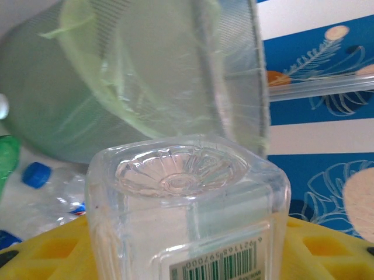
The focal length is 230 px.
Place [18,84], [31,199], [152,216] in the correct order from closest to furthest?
[152,216] < [18,84] < [31,199]

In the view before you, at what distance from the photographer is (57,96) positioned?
0.218m

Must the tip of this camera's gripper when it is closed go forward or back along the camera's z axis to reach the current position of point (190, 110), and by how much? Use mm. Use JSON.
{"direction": "forward", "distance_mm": 48}

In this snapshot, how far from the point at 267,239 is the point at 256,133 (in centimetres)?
27.4

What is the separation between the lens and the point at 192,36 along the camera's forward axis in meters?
0.121

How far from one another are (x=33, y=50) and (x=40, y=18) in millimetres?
35

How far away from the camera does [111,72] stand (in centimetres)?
15.5

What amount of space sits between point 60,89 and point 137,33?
124 mm

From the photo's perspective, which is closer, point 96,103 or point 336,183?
point 96,103

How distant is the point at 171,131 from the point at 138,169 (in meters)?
0.062

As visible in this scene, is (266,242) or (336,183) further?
(336,183)

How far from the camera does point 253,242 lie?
62 mm

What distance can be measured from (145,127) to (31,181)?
0.197 meters

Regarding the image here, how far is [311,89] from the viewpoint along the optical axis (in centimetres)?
79.9

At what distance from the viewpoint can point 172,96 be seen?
14.1 centimetres

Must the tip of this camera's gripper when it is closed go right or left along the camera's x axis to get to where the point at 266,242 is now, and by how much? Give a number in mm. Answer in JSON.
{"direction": "right", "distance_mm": 21}

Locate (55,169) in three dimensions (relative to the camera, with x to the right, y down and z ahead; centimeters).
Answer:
(-17.8, 4.0, 30.8)

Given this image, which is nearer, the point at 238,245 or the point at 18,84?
the point at 238,245

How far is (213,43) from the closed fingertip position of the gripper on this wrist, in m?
0.093

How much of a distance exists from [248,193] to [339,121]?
847 mm

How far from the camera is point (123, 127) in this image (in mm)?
197

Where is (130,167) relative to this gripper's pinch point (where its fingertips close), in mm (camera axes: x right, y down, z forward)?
(-27, -22, 10)

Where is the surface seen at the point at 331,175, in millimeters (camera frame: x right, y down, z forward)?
(453, 114, 715)

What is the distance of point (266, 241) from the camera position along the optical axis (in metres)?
0.064

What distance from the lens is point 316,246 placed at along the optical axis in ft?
0.230

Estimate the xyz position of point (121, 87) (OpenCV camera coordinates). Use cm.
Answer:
(-4.6, -3.6, 15.9)

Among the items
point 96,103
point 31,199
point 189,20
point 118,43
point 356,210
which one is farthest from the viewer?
point 356,210
